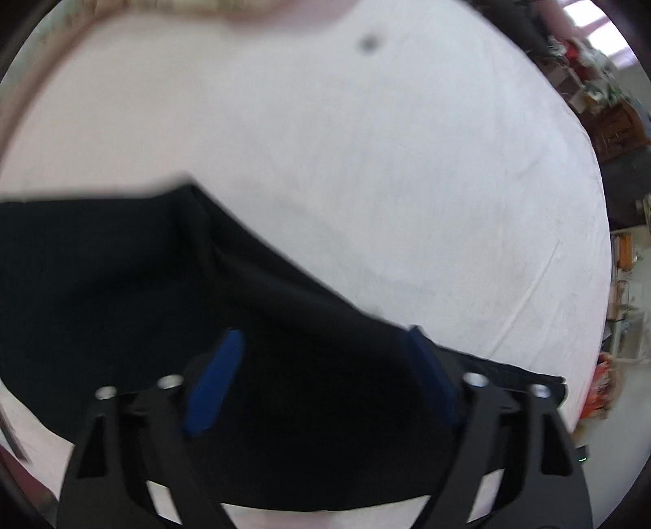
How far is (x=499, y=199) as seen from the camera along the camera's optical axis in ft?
0.79

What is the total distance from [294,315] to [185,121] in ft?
0.58

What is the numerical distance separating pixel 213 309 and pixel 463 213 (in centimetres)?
23.9

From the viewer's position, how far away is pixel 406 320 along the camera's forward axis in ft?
0.64

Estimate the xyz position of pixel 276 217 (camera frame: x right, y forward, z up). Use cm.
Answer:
(-3.4, 17.3, 3.4)

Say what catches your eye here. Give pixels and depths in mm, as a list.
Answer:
- pale pink fleece bed cover (366, 162): 193 mm

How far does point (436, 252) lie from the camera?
207 millimetres

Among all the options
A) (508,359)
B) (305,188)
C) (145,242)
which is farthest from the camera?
(508,359)

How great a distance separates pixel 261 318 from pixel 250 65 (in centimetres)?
22.2

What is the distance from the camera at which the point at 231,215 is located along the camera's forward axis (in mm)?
165

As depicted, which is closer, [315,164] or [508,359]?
[315,164]

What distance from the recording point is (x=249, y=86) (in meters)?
0.17

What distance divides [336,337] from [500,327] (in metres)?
0.20

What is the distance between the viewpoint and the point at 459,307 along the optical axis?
21.2 centimetres

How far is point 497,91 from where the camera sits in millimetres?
268

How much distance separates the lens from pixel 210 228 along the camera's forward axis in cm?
16.2

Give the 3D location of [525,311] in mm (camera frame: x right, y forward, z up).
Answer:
(264, 248, -59)
